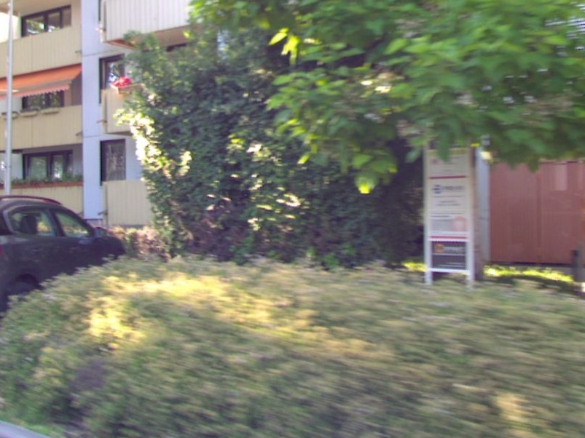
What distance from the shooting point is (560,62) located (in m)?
7.77

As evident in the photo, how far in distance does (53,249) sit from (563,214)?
10.7 metres

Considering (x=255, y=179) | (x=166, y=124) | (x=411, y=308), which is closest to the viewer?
(x=411, y=308)

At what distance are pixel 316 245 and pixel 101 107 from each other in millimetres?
15005

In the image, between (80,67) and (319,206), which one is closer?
(319,206)

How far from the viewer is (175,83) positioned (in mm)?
14080

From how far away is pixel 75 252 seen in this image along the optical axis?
9386 mm

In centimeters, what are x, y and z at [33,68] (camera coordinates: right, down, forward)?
(-959, -542, 2600)

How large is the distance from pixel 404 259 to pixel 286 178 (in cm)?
229

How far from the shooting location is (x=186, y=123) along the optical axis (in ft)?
44.8

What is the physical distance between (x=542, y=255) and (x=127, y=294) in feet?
37.0

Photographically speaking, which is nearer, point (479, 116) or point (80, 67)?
point (479, 116)

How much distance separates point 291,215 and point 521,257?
6.26m

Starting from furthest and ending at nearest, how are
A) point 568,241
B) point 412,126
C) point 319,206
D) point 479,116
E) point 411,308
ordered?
point 568,241
point 319,206
point 412,126
point 479,116
point 411,308

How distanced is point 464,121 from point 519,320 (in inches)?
130

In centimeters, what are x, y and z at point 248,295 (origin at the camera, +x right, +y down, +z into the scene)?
(-36, 58, 566)

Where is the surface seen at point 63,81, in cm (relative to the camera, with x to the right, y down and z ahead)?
(-811, -470, 2495)

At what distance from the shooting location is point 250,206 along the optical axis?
43.1 ft

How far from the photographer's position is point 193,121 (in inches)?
531

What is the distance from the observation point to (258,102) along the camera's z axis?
12.2 meters

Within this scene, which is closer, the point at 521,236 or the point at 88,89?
the point at 521,236

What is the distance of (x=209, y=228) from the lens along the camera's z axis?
43.0ft

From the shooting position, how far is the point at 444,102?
7.42 metres
